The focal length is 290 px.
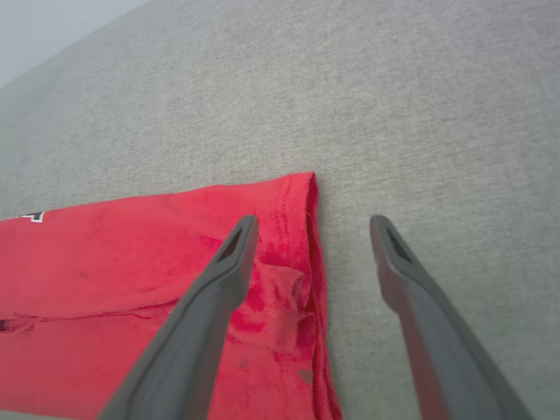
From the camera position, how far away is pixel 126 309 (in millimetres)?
189

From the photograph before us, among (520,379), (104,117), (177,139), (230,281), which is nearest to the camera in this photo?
(230,281)

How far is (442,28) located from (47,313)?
33.4cm

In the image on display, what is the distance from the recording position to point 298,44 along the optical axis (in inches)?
8.35

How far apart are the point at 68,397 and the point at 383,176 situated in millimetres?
239

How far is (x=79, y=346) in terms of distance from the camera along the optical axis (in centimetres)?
20.0

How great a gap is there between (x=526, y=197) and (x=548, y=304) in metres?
0.049

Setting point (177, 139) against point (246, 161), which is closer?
point (246, 161)

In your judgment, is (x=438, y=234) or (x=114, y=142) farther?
(x=114, y=142)

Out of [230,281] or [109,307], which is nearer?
[230,281]

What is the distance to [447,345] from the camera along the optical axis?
0.059 m

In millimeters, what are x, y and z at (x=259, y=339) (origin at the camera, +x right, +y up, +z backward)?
(-10, -65, -145)

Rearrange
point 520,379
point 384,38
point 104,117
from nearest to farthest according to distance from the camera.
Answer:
point 520,379, point 384,38, point 104,117

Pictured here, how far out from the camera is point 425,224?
139 mm

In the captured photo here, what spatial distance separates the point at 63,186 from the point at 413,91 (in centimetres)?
29.4

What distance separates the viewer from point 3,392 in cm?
21.7

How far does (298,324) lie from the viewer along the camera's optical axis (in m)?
0.143

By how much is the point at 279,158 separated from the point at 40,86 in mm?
425

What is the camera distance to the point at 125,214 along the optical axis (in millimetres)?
206

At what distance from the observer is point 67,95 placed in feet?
1.134

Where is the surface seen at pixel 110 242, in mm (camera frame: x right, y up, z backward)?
(-116, -22, -208)

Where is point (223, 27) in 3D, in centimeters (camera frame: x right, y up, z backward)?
(-5.2, 16.9, -26.5)

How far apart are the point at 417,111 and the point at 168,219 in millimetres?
165
